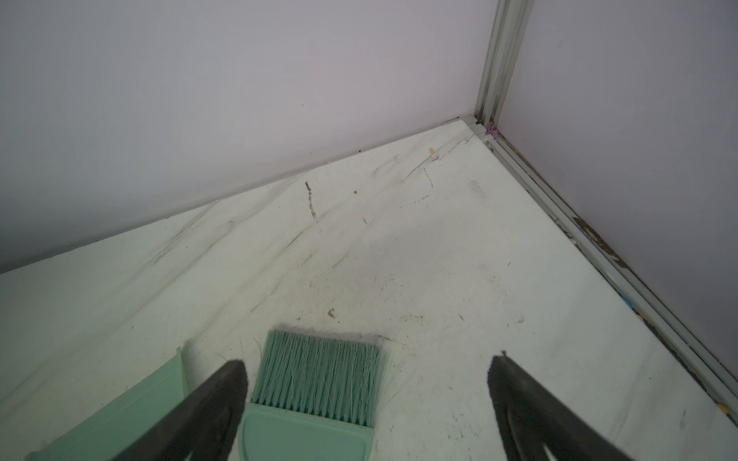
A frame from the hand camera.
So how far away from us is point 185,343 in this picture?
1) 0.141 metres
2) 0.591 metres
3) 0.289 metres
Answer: 3
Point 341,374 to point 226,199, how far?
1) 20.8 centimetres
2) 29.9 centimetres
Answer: 2
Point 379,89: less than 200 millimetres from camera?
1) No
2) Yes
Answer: 1
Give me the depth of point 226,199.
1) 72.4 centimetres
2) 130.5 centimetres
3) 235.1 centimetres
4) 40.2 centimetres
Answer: 4
